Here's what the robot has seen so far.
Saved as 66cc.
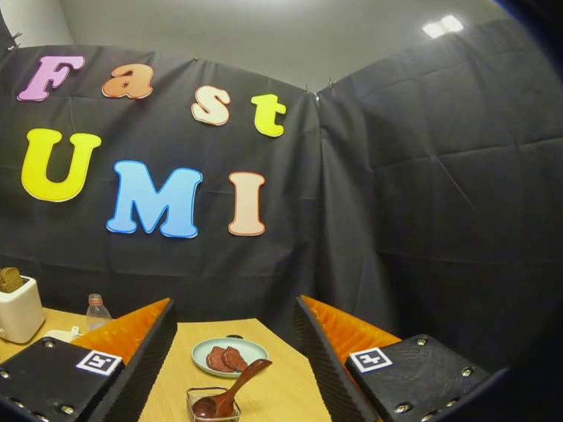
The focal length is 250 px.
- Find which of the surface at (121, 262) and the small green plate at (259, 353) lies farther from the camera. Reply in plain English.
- Probably the surface at (121, 262).
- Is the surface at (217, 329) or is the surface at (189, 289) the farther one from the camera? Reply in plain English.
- It's the surface at (189, 289).
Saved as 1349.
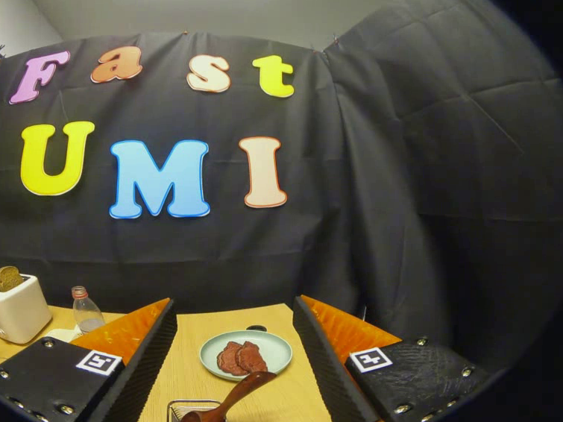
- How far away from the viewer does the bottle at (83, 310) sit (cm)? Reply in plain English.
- Looks like 30.0 cm.
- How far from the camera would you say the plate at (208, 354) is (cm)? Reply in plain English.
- 43.4 cm.
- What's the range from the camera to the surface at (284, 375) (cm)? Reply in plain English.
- Around 38.0 cm.
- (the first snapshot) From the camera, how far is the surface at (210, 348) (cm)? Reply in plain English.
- The depth is 55.3 cm.
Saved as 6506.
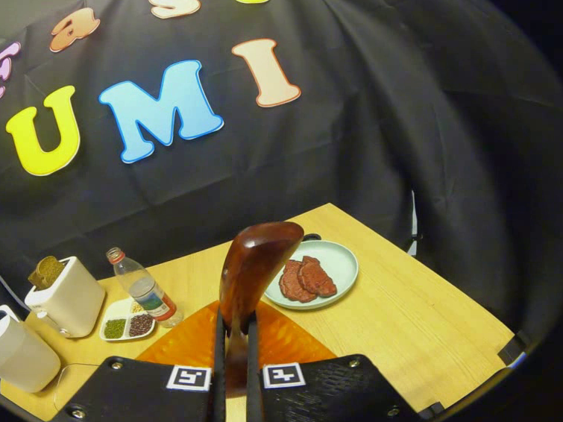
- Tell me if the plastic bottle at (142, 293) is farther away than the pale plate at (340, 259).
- No
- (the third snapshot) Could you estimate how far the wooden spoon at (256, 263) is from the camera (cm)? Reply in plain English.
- It's about 9.1 cm away.
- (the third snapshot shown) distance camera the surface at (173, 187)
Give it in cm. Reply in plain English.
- Around 72.4 cm.
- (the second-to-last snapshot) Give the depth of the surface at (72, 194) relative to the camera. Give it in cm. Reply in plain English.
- Estimated at 60.0 cm.
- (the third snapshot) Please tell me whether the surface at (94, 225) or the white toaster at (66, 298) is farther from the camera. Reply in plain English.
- The surface at (94, 225) sits farther back.
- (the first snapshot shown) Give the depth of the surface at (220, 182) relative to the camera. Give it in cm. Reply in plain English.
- 97.7 cm or so.
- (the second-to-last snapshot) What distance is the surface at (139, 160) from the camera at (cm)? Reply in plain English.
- Around 71.7 cm.
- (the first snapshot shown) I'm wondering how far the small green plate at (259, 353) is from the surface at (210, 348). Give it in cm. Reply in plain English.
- My estimate is 13.5 cm.
